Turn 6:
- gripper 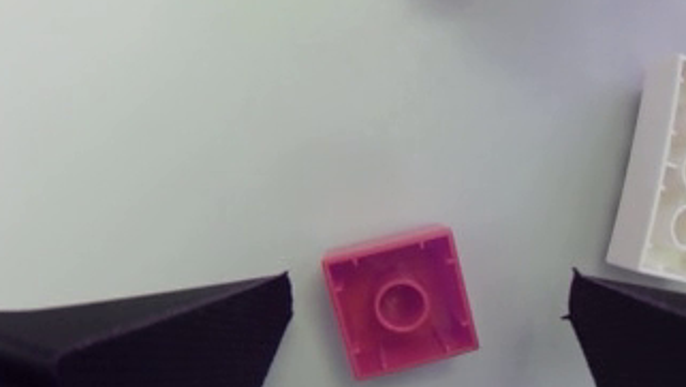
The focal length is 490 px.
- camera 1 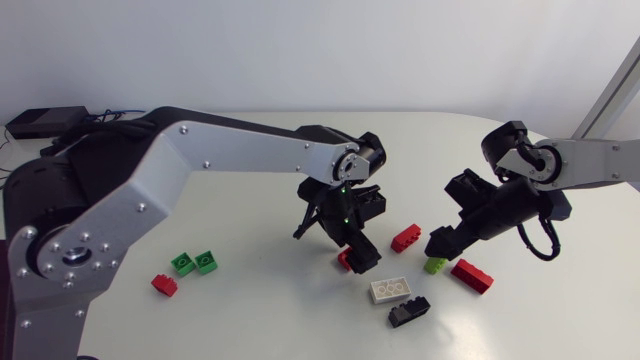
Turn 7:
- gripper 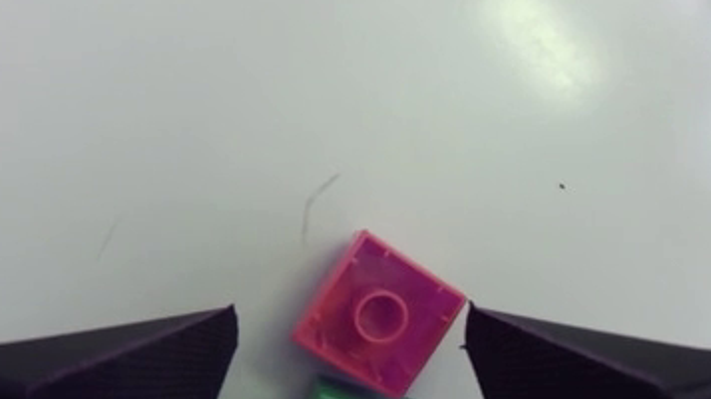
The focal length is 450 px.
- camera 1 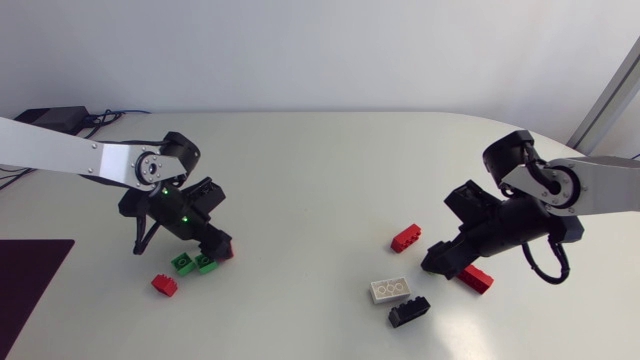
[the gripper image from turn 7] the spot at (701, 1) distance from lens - 157 mm
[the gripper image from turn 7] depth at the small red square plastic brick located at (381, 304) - 108 mm
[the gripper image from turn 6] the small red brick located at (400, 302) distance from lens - 121 mm
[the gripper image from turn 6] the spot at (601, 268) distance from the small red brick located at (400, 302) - 66 mm
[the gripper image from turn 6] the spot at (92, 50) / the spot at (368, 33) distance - 88 mm
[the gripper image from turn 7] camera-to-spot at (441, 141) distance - 135 mm
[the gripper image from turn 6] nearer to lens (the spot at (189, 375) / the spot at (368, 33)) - the spot at (189, 375)
